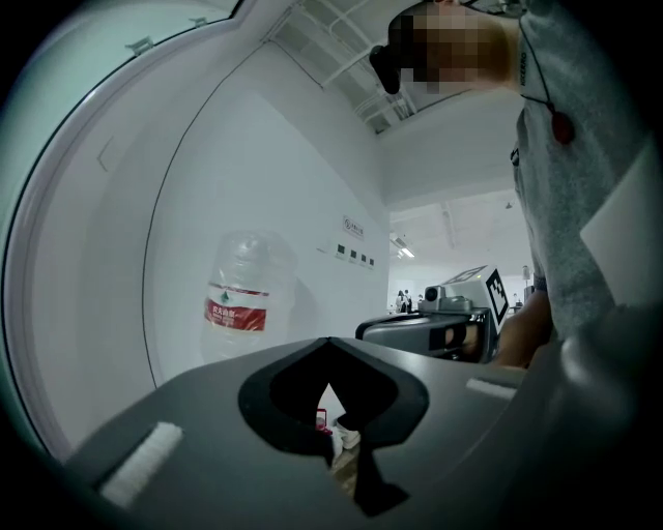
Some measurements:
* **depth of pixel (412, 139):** 148.0 cm
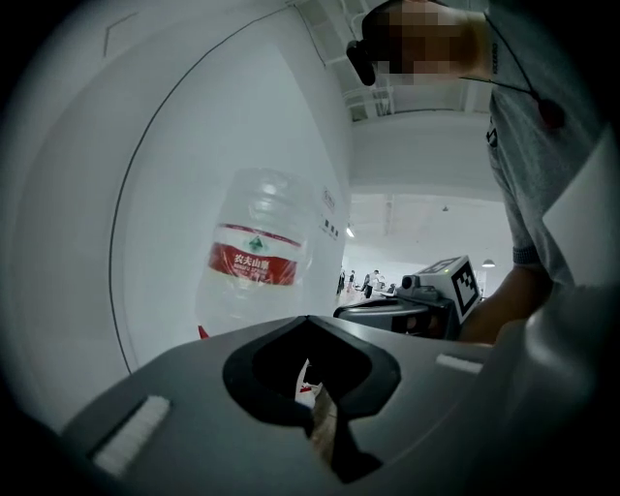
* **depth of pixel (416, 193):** 149.6 cm
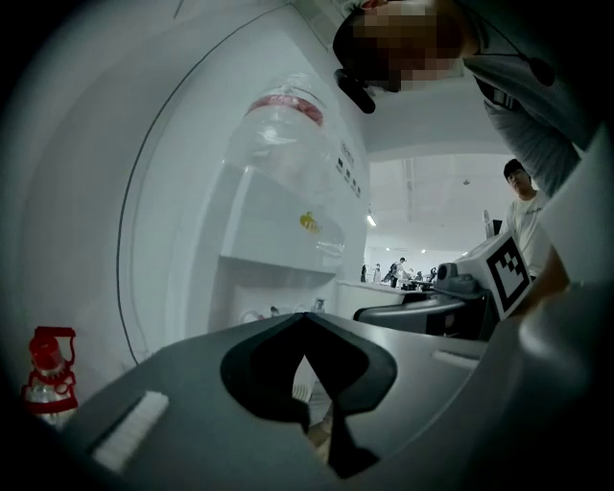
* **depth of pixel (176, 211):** 25.6 cm
